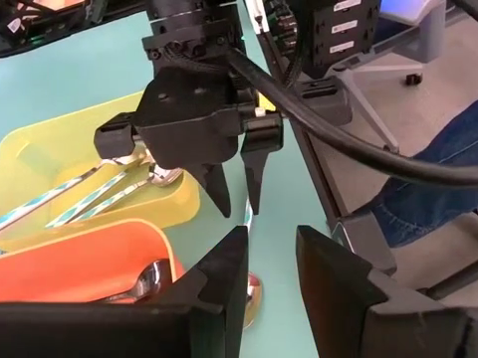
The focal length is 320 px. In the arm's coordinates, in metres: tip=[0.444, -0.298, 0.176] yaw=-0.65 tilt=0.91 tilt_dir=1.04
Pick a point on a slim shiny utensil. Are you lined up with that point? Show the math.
Slim shiny utensil: at (154, 277)
Spot straight below the gripper: (287, 319)
Error right in the image ~ -0.105 m
Error up in the image ~ 0.031 m
Image right, in the arm's axes = (cos(yaw), sin(yaw)) = (cos(-0.65), sin(-0.65)) = (0.796, -0.605)
Image up, in the arm's axes = (-sin(yaw), cos(yaw)) = (0.605, 0.796)
Move = error right * image right + error up * image up = -0.105 * (0.796, -0.605) + 0.031 * (0.605, 0.796) = (-0.065, 0.088) m
New position = tip + move = (0.444, -0.298) + (-0.065, 0.088) = (0.379, -0.210) m
Length of the move = sqrt((-0.065)**2 + 0.088**2) = 0.109 m
Lined up (within 0.02 m)? 0.109 >= 0.02, so no
